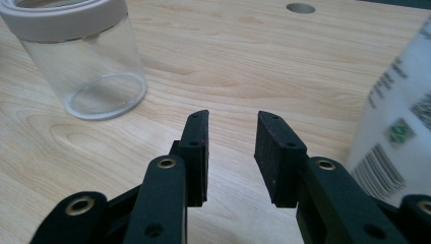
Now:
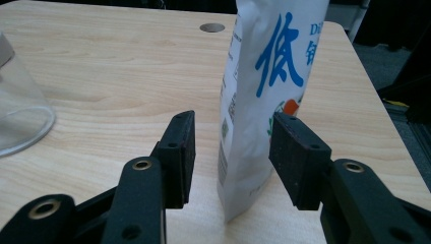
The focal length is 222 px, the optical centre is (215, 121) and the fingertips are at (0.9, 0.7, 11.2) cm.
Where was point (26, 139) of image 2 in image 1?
[121, 106]
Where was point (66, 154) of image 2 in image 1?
[162, 127]
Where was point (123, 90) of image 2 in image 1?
[213, 67]
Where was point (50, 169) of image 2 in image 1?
[147, 141]
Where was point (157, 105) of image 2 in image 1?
[253, 87]
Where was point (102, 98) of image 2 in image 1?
[191, 71]
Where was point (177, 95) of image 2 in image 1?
[274, 79]
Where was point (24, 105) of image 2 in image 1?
[116, 69]
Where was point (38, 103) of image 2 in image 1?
[129, 69]
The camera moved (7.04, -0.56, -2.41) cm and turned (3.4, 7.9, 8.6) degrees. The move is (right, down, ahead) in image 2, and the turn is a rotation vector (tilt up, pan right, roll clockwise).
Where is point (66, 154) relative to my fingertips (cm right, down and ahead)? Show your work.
In image 1: (162, 127)
Lens distortion: small
Corrected for the turn = (162, 127) rotated by (-3.4, -7.9, -8.6) degrees = (131, 151)
Shift in x = 131 - 66 = 65 px
Pixels from centre = 131 - 215 = -84 px
Depth = (focal length × move right - pixels from centre × move ahead) / shift = (222 × 7.04 - (-84) × (-2.41)) / 65 = (1562.88 - 202.44) / 65 = 1360.44 / 65 = 20.9 cm
Right of the camera = (x - centre x) × depth / focal length = (66 - 215) × 20.9 / 222 = -14.0 cm
Down from the camera = (y - centre y) × depth / focal length = (154 - 121) × 20.9 / 222 = 3.1 cm
From the fingertips = (right, down, depth) - fingertips = (-14.0, 3.1, 20.9) - (0.9, 0.7, 11.2) = (-14.9, 2.4, 9.7) cm
Between the fingers? no
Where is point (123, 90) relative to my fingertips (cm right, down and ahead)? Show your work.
In image 1: (213, 67)
Lens distortion: small
Corrected for the turn = (213, 67) rotated by (-3.4, -7.9, -8.6) degrees = (175, 83)
Shift in x = 175 - 123 = 52 px
Pixels from centre = 175 - 215 = -40 px
Depth = (focal length × move right - pixels from centre × move ahead) / shift = (222 × 7.04 - (-40) × (-2.41)) / 52 = (1562.88 - 96.4) / 52 = 1466.48 / 52 = 28.2 cm
Right of the camera = (x - centre x) × depth / focal length = (123 - 215) × 28.2 / 222 = -11.7 cm
Down from the camera = (y - centre y) × depth / focal length = (90 - 121) × 28.2 / 222 = -3.9 cm
From the fingertips = (right, down, depth) - fingertips = (-11.7, -3.9, 28.2) - (0.9, 0.7, 11.2) = (-12.6, -4.6, 17.0) cm
Between the fingers? no
